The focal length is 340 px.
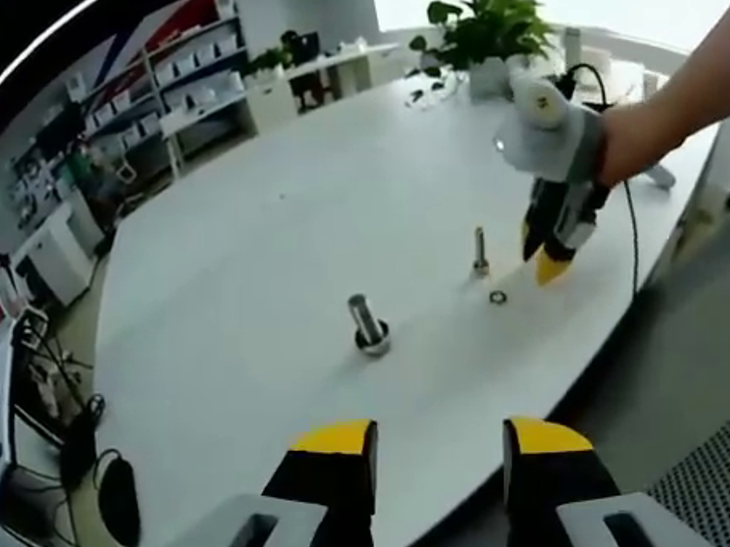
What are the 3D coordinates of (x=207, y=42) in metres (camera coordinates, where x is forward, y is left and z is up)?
(3.944, 2.637, 3.438)

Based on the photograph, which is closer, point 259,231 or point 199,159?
point 259,231

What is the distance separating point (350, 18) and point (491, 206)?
4951 millimetres

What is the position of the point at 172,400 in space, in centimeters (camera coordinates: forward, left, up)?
(36.1, 25.2, -15.6)

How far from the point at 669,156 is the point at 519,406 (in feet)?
2.134

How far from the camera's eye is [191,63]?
3.912 metres

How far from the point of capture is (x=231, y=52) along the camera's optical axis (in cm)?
411.9

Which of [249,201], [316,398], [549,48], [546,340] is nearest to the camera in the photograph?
[546,340]

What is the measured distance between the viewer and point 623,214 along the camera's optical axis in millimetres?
383

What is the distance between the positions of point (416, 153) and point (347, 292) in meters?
0.386

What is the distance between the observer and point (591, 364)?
0.849ft

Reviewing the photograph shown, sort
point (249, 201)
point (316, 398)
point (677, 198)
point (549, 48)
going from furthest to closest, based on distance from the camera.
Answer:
point (549, 48) > point (249, 201) > point (677, 198) > point (316, 398)

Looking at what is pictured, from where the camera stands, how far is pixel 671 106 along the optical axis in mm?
159

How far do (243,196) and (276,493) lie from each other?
0.743 meters

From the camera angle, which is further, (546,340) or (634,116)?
(546,340)

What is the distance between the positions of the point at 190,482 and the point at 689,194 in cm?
82.6

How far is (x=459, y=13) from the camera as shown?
73.6cm

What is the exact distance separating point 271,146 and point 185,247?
1.524 ft

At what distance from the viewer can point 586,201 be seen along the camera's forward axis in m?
0.239

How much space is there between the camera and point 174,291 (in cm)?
53.2

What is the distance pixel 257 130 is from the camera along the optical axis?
2847 mm

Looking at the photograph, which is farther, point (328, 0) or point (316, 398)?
point (328, 0)

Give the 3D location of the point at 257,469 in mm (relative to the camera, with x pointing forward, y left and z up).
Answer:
(276, 111, -183)
